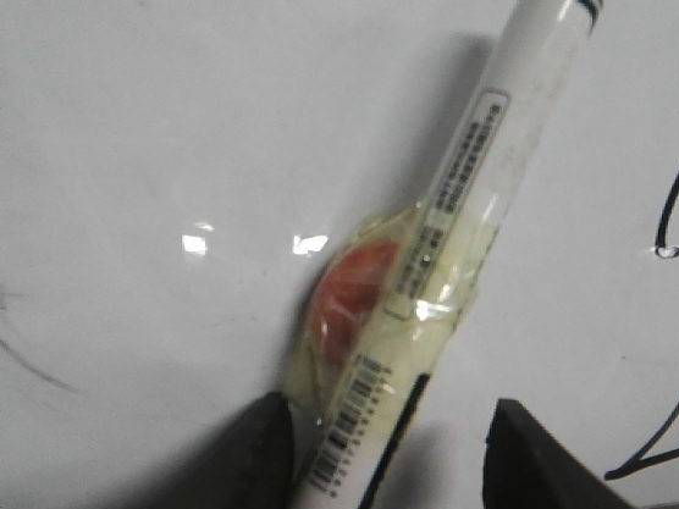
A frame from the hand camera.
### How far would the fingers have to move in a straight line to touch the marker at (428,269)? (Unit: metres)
0.037

